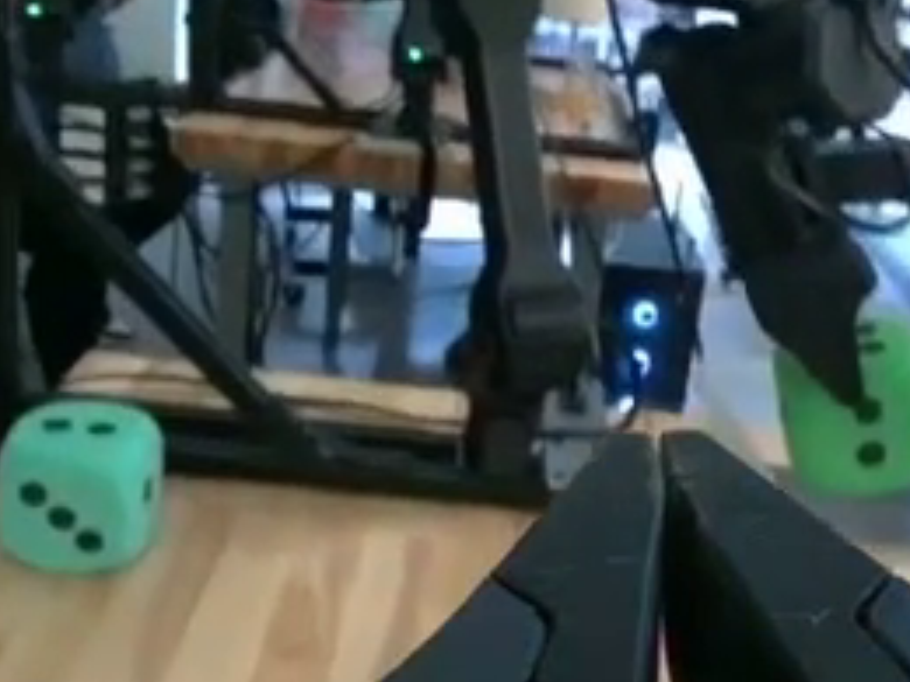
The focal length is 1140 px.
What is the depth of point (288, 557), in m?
0.73
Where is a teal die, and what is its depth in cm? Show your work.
Pixel: (82, 449)
Opposite edges: (78, 400), (78, 571)
Size in the image = 571 - 400 = 171 px
True size ≈ 10.3 cm
Distance from the camera = focal length · true size / size in the image = 1140 · 10.3 / 171 = 68.7 cm
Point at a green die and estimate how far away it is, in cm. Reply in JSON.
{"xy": [862, 449], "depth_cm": 64.3}
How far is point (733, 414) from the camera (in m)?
0.70
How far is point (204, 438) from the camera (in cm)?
83.4
